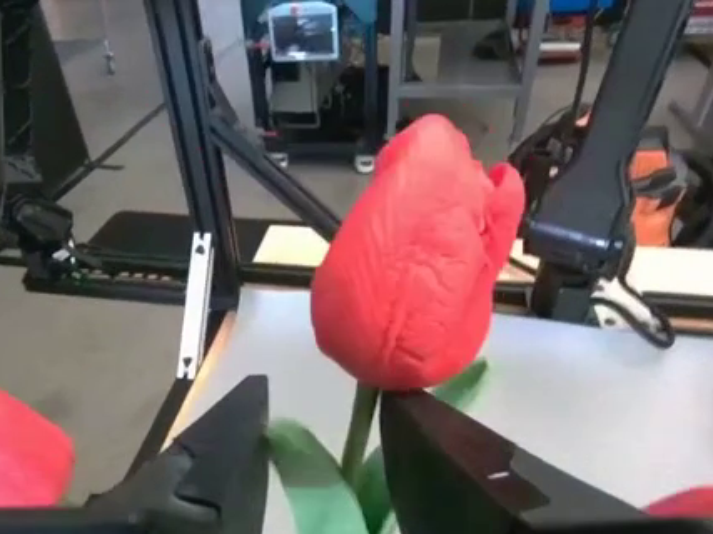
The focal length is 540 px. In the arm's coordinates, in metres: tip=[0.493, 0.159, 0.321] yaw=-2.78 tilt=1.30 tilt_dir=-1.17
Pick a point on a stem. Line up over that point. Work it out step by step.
Stem: at (366, 394)
Going straight down, the gripper lands at: (329, 396)
Gap right in the image: about 0.007 m
Gap up in the image: about -0.001 m
Image right, in the arm's axes = (cos(yaw), sin(yaw)) = (cos(-2.78), sin(-2.78)) = (-0.935, -0.354)
Image up, in the arm's axes = (-sin(yaw), cos(yaw)) = (0.354, -0.935)
Move = gap right * image right + gap up * image up = 0.007 * (-0.935, -0.354) + (-0.001) * (0.354, -0.935) = (-0.007, -0.002) m
Target = tip + move = (0.493, 0.159) + (-0.007, -0.002) = (0.486, 0.157) m
Distance to move = sqrt((-0.007)^2 + (-0.002)^2) = 0.007 m
Lined up already (within 0.02 m)? 0.007 < 0.02, so yes
